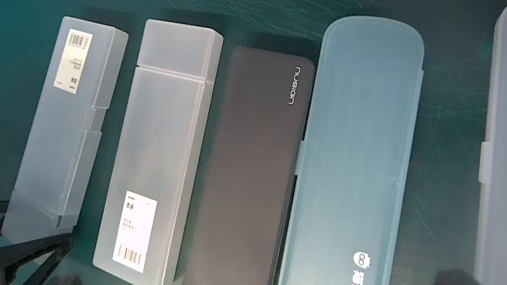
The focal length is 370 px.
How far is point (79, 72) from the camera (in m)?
0.37
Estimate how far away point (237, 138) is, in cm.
30.2
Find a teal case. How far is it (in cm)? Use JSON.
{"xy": [352, 162], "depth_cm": 27.6}
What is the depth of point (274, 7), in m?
0.33
